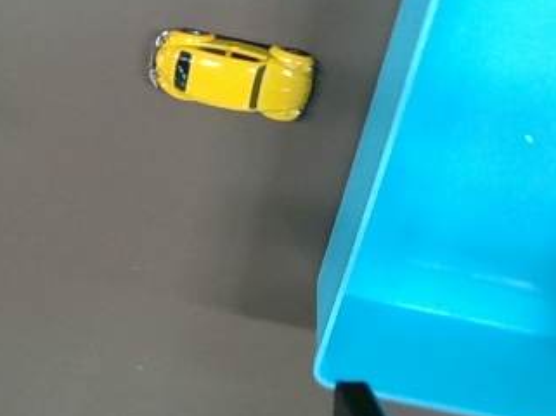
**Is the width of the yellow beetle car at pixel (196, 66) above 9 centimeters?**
no

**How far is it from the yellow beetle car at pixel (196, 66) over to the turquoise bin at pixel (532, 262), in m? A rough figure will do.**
0.29 meters

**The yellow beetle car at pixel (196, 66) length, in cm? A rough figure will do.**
11 centimeters

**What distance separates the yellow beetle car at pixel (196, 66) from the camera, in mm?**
433 millimeters

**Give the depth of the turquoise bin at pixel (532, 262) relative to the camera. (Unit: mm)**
495 millimeters

